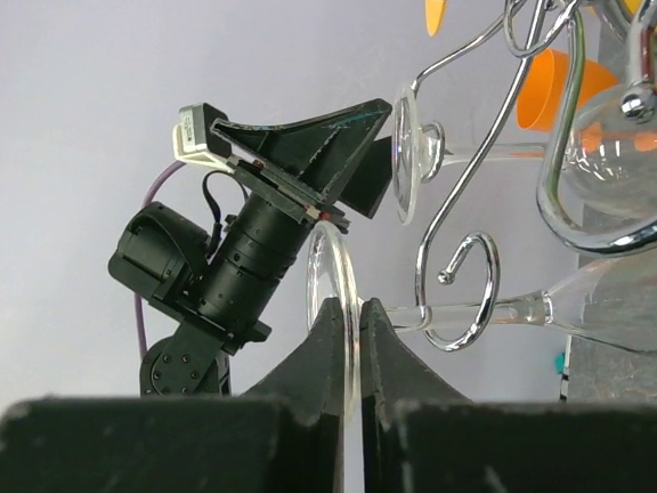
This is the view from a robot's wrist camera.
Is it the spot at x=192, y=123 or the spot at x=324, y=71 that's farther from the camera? the spot at x=324, y=71
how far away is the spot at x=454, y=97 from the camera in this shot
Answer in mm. 754 mm
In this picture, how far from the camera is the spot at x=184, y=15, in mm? 727 mm
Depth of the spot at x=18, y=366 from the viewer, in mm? 680 mm
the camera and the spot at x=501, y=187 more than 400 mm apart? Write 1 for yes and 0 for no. 1
